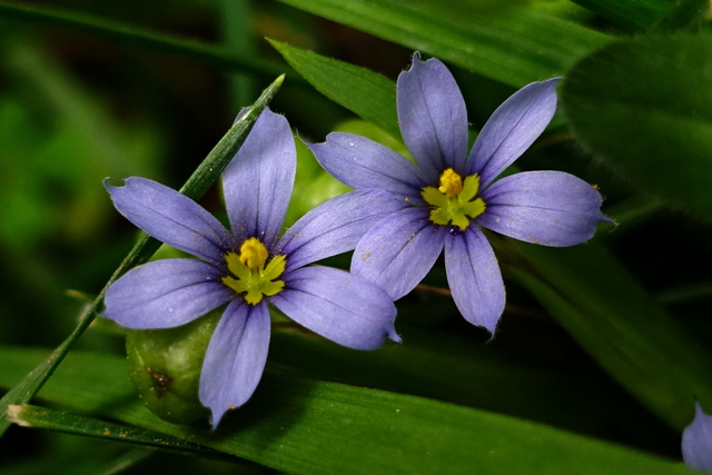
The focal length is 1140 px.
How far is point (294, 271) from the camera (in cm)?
5.4
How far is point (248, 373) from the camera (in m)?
0.050
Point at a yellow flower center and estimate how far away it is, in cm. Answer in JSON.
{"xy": [254, 271], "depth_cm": 5.4}
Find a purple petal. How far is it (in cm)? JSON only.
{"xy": [261, 180], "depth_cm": 5.4}
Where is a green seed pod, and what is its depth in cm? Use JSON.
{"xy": [171, 367], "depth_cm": 5.1}
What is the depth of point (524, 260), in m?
0.056
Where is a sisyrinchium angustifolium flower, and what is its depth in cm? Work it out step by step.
Position in the image: (248, 267)
Edge pixels: (119, 278), (391, 300)
Span in the image = √((391 − 119)² + (300 − 278)²) = 273 px
Physical span ≈ 1.2 cm
Depth = focal length × physical span ÷ span in the image = 1140 × 1.2 ÷ 273 = 5.0 cm
